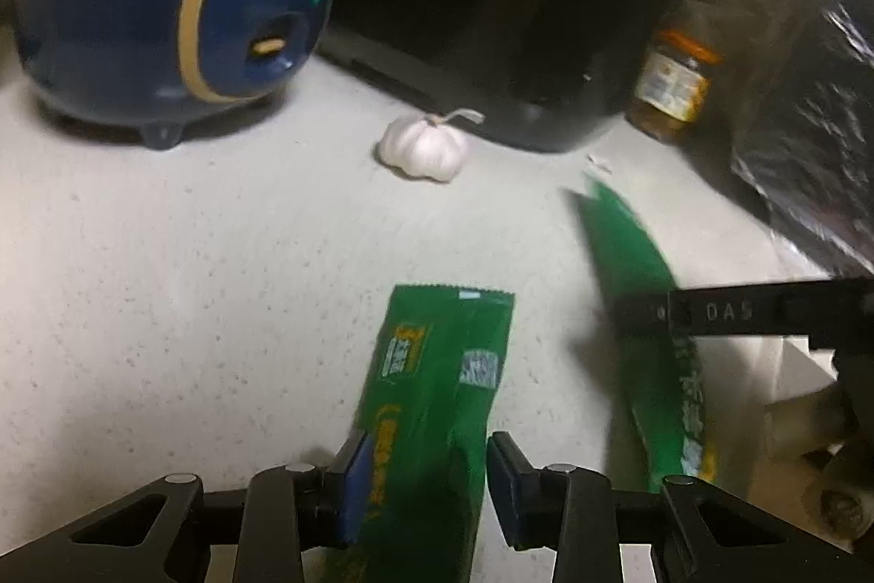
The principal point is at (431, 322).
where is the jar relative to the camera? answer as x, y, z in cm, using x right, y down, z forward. (24.7, -23.0, 47.5)
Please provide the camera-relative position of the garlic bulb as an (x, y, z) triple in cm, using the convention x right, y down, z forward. (-0.2, -10.0, 32.0)
